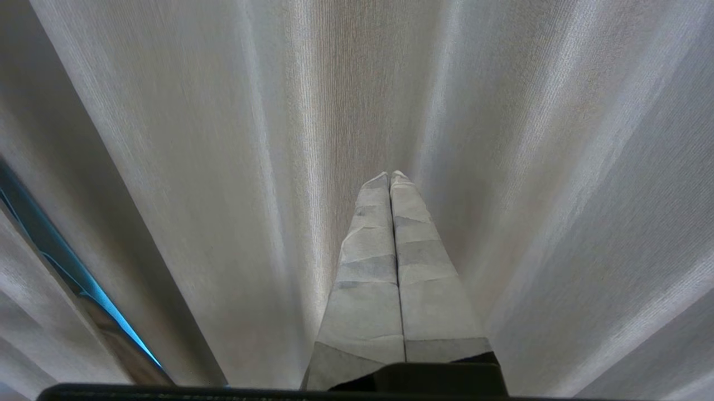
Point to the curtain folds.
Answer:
(529, 167)

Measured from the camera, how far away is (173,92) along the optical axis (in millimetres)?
346

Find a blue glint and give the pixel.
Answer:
(83, 278)

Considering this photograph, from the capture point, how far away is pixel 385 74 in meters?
0.325

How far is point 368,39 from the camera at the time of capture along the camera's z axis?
304 millimetres

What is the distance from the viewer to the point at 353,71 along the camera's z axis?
12.57 inches
